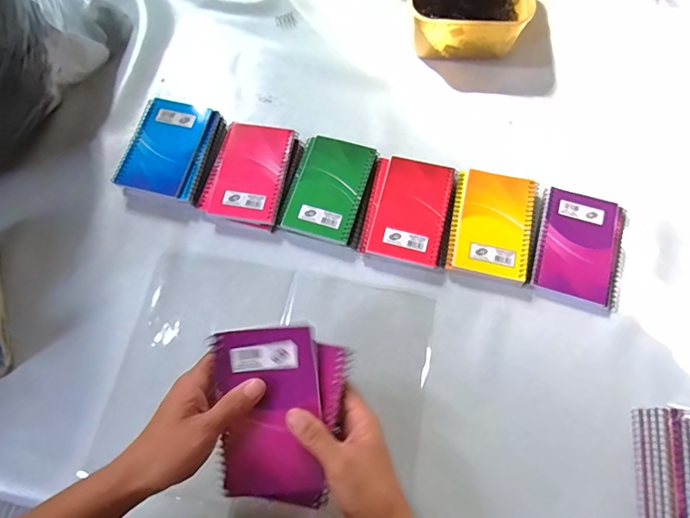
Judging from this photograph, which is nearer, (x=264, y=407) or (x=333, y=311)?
(x=264, y=407)

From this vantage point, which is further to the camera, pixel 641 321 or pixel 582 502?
pixel 641 321

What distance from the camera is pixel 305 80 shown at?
0.578 metres

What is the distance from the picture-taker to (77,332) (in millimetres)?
480

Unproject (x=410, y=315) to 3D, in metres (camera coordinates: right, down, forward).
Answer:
(0.074, 0.063, 0.476)

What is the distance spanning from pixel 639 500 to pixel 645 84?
52.2 cm

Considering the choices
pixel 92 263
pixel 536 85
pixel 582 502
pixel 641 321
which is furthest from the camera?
pixel 536 85

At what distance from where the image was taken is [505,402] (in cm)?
44.5

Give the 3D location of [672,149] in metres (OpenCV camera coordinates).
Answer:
(0.415, -0.138, 0.534)

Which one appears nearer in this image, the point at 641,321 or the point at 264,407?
the point at 264,407

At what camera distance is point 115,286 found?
0.499 metres

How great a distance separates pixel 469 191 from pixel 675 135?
29.2cm

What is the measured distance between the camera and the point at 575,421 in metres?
0.438

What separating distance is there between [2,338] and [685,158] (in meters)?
0.830

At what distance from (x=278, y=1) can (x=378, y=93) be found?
0.738 feet

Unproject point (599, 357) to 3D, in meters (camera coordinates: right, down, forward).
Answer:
(0.277, 0.107, 0.459)

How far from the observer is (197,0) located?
61.6 cm

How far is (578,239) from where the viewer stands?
0.491 m

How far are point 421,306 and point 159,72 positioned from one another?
46.7cm

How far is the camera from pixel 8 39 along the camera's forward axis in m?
0.455

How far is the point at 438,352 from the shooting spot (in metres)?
0.460

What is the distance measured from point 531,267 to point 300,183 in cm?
28.6

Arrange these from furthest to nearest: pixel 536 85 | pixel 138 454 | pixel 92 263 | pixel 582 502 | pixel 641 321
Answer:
pixel 536 85 > pixel 92 263 > pixel 641 321 > pixel 582 502 > pixel 138 454
